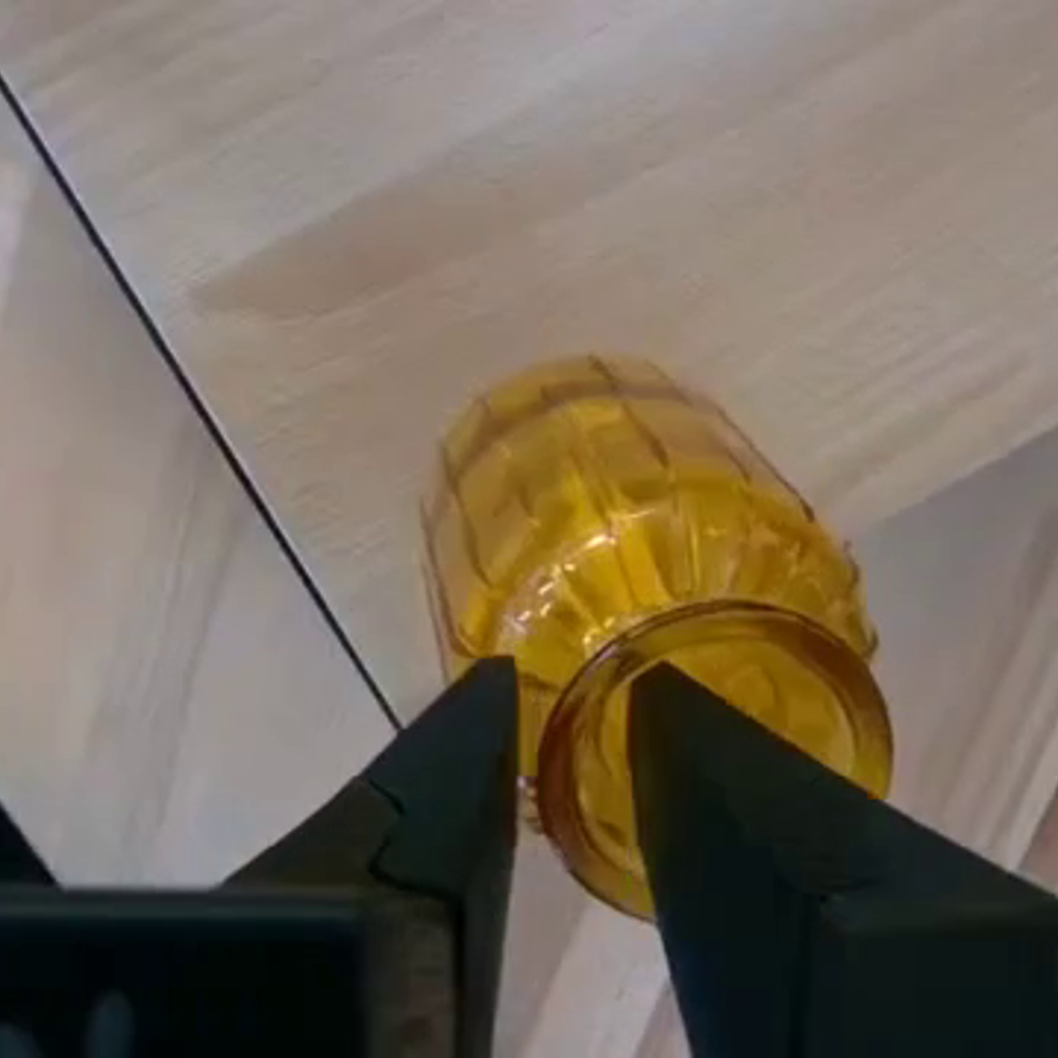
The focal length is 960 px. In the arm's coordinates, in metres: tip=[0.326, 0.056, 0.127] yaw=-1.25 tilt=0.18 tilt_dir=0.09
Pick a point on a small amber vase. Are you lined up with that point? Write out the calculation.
Small amber vase: at (630, 553)
Spot straight below the gripper: (584, 703)
Gap right in the image ≈ 0.004 m
Gap up in the image ≈ 0.019 m
Image right, in the arm's axes = (cos(yaw), sin(yaw)) = (cos(-1.25), sin(-1.25)) = (0.315, -0.949)
Image up, in the arm's axes = (-sin(yaw), cos(yaw)) = (0.949, 0.315)
Move = gap right × image right + gap up × image up = 0.004 × (0.315, -0.949) + 0.019 × (0.949, 0.315) = (0.019, 0.002) m
Target = tip + move = (0.326, 0.056) + (0.019, 0.002) = (0.345, 0.058) m
Distance to move = √(0.019² + 0.002²) = 0.019 m
Lined up (within 0.02 m)? 0.019 < 0.02, so yes
